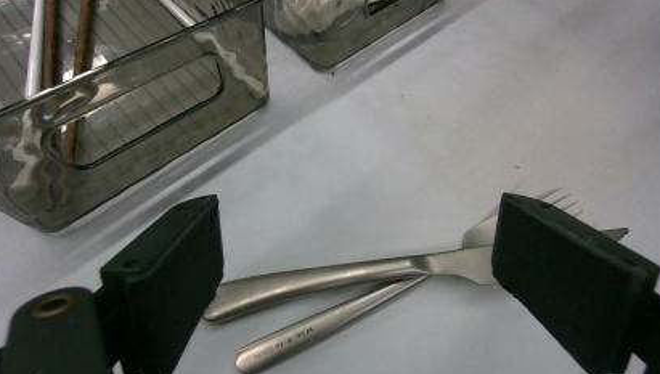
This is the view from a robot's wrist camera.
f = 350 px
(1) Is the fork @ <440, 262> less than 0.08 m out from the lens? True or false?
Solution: false
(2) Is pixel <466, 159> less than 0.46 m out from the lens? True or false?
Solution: true
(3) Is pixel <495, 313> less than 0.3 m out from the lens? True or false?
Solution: true
